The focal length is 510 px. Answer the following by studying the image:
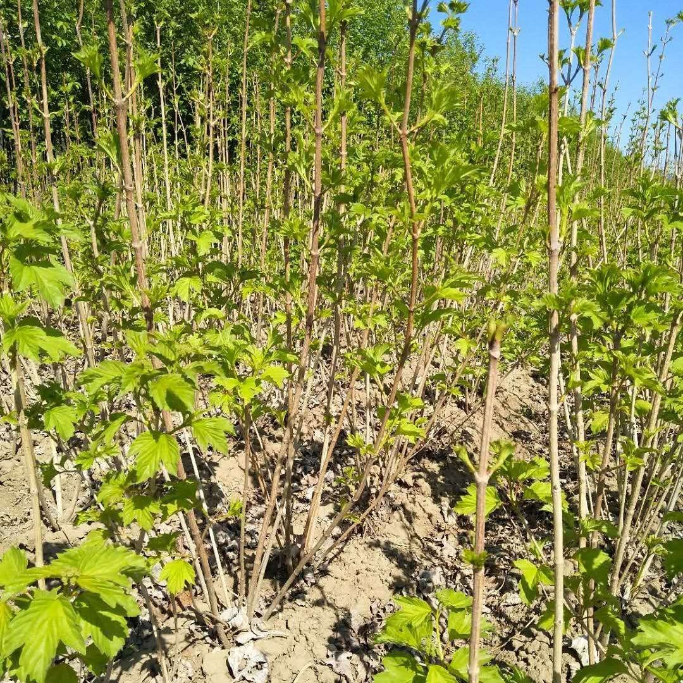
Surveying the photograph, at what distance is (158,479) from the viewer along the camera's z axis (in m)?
2.67

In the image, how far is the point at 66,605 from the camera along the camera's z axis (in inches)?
42.3

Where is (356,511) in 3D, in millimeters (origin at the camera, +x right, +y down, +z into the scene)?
(98, 1120, 3320)

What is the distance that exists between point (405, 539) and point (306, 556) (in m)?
1.01

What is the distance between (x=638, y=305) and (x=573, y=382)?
1.29 feet

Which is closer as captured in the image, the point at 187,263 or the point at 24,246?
the point at 24,246

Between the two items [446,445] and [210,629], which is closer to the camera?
[210,629]

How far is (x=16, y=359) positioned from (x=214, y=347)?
0.60 meters

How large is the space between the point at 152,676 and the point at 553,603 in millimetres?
1681

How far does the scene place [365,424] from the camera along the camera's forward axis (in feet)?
12.4

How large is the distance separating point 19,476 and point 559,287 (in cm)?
330

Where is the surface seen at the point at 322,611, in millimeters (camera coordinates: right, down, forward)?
(-102, 1428, 2668)

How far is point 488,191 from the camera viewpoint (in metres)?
3.75

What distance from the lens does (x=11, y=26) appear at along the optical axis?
380 inches

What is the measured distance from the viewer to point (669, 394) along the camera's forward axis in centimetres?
215

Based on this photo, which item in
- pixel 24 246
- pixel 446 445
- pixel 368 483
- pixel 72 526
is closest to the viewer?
pixel 24 246

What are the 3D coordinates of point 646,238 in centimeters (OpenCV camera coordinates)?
(207, -70, 343)

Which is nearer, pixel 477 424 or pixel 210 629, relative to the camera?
pixel 210 629

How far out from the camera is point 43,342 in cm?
143

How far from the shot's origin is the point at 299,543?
299 cm

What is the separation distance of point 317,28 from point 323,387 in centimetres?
307

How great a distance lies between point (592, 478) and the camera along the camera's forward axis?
12.2 ft

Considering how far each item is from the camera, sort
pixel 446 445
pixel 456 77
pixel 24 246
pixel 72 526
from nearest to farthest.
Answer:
pixel 24 246 → pixel 72 526 → pixel 446 445 → pixel 456 77
